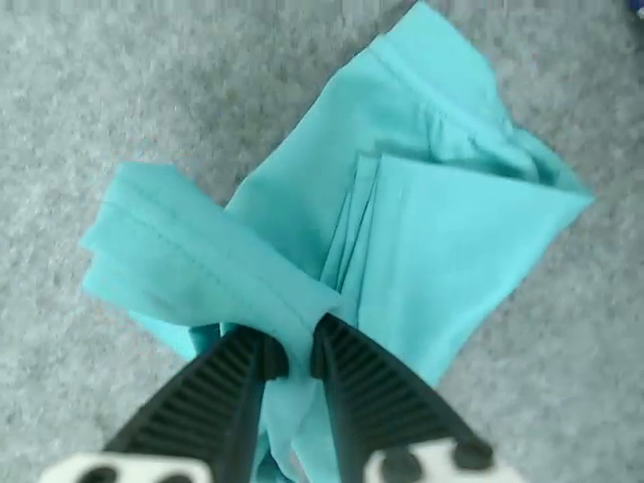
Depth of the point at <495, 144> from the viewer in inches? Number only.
7.4
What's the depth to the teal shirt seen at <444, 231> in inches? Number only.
7.5
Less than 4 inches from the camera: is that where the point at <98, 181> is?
no
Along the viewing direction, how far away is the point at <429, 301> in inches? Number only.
7.5
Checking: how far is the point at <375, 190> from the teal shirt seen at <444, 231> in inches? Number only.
1.3
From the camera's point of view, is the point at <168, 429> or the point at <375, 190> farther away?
point at <375, 190>
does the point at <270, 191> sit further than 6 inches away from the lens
yes
